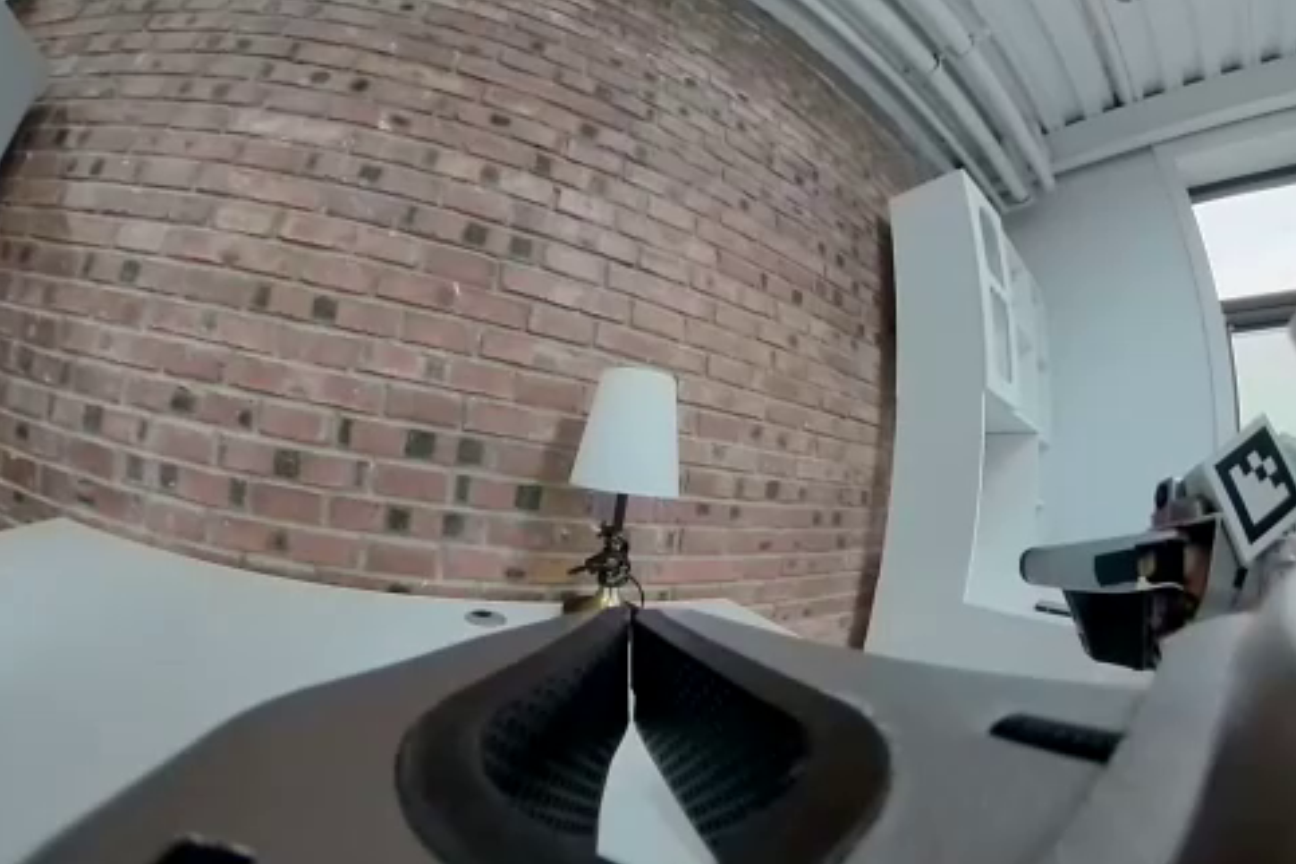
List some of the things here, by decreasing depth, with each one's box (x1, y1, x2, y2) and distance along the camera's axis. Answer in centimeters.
1. white cabinet: [867, 172, 1097, 679], 78.1 cm
2. white table lamp: [572, 368, 679, 606], 52.8 cm

